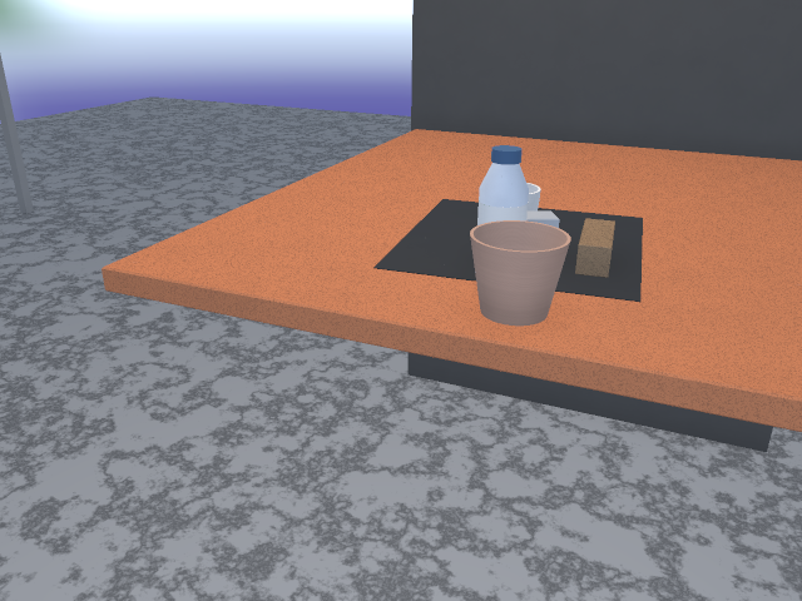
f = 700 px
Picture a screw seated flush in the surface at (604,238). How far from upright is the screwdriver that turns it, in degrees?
0 degrees
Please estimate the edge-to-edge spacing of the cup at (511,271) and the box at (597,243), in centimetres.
8.4 cm
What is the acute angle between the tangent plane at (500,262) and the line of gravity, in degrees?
10 degrees
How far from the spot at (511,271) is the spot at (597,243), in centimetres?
17.7 cm
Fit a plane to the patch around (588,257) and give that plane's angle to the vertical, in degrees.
0 degrees
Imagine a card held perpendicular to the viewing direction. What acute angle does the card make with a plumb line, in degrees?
24 degrees
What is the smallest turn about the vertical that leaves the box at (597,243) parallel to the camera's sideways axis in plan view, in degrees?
72 degrees
